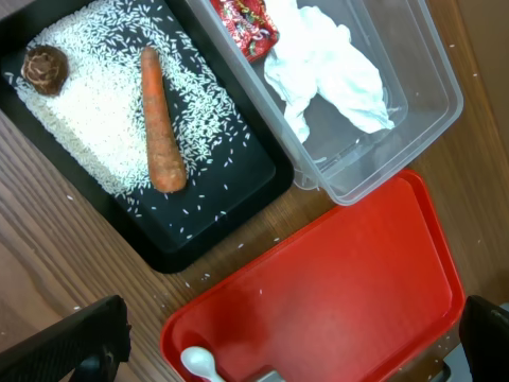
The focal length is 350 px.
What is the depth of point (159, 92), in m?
0.342
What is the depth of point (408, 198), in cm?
49.8
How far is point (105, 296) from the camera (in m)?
0.384
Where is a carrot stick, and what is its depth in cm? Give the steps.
Pixel: (167, 176)
Edges: (143, 51), (171, 191)
Size in pixels = sqrt((171 - 143)**2 + (191 - 51)**2) = 143 px
Actual size ~ 14.1 cm
Depth = focal length * actual size / size in pixels = 350 * 14.1 / 143 = 34.5 cm
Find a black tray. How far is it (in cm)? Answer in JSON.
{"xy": [257, 178], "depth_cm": 41.4}
